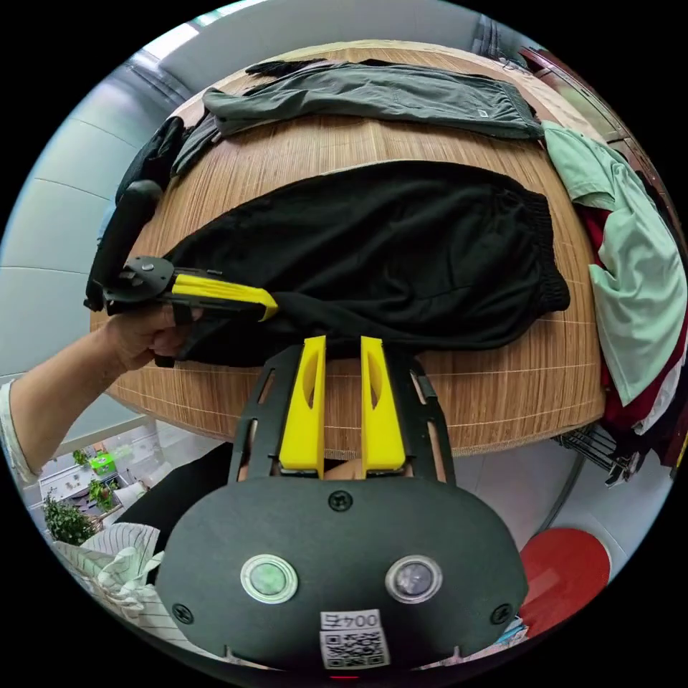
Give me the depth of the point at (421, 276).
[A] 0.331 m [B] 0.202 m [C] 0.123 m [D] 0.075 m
[B]
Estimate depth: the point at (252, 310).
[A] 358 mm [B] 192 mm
[B]
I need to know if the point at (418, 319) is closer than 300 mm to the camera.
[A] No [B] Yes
[B]
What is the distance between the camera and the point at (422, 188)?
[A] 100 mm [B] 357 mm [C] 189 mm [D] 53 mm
[C]
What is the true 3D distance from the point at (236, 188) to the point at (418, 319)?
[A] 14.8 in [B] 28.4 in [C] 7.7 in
[A]
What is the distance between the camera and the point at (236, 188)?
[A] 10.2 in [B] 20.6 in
[A]
